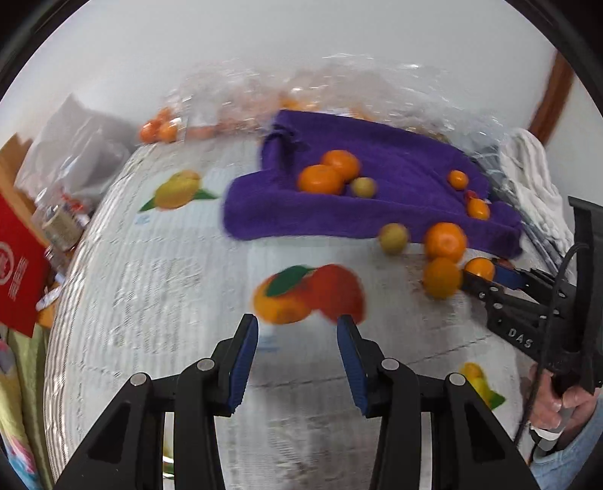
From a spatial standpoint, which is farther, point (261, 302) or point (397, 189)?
point (397, 189)

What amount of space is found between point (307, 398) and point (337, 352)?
0.037 meters

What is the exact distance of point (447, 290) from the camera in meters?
0.158

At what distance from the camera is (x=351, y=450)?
0.096 meters

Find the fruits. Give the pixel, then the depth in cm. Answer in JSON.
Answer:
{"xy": [445, 241], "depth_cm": 17.7}

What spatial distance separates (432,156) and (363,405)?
1.289ft

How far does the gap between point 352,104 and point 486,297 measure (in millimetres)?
340

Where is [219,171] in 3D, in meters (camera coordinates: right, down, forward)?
(-0.093, -0.085, 0.246)

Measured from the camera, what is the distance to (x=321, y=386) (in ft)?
0.410

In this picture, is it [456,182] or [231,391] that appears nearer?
[231,391]

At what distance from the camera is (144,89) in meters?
0.300

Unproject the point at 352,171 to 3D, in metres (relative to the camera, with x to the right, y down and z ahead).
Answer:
(0.054, -0.077, 0.232)

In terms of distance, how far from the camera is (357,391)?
66mm

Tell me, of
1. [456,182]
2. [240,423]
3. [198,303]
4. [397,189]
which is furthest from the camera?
[456,182]

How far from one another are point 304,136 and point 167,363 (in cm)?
31.4

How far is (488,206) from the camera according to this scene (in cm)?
26.7

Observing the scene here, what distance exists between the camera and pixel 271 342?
14.0 cm

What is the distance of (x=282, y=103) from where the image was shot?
300 millimetres
